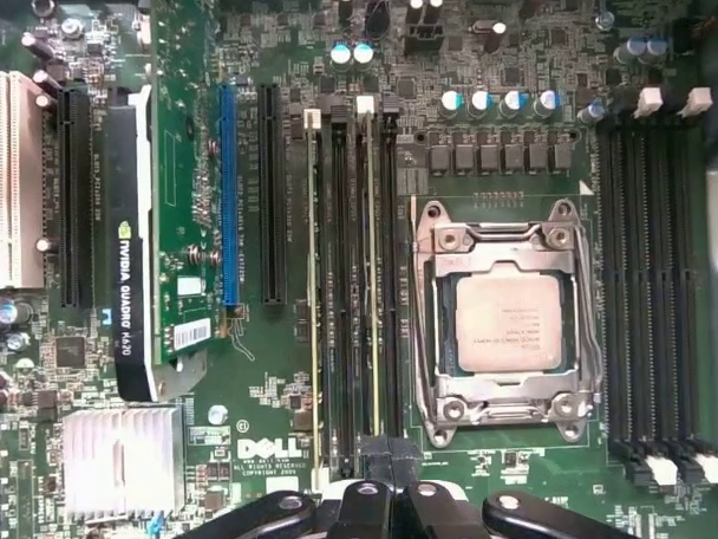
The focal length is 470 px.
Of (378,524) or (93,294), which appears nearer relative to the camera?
(378,524)

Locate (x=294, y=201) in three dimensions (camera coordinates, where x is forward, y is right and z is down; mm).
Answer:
(201, -27, -29)

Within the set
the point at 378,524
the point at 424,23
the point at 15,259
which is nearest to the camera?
the point at 378,524

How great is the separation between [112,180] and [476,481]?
179 mm

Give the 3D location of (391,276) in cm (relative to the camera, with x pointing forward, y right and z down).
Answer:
(19.9, 1.4, 0.3)

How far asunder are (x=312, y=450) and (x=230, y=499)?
4.0cm

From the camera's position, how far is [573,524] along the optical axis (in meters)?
0.093

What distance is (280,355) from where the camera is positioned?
0.198 meters

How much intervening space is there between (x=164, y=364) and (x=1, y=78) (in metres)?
0.142

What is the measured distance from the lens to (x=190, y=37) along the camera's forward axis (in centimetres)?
15.6

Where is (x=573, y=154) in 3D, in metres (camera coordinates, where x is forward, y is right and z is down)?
(0.204, 0.094, -0.050)

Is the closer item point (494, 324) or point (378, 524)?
point (378, 524)

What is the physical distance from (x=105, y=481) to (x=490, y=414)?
0.159m

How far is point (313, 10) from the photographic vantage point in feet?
0.671

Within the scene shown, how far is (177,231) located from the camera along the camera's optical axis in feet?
0.462

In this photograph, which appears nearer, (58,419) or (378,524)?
(378,524)

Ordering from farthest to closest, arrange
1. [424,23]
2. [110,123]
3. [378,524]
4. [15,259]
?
[424,23], [15,259], [110,123], [378,524]

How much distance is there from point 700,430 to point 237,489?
0.199 metres

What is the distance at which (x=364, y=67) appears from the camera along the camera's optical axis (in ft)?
0.667

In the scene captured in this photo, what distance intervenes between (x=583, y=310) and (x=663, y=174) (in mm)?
69

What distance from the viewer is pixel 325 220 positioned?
19.9 cm

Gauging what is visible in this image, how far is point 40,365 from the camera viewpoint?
0.196m

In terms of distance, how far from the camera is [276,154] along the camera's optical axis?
0.197m
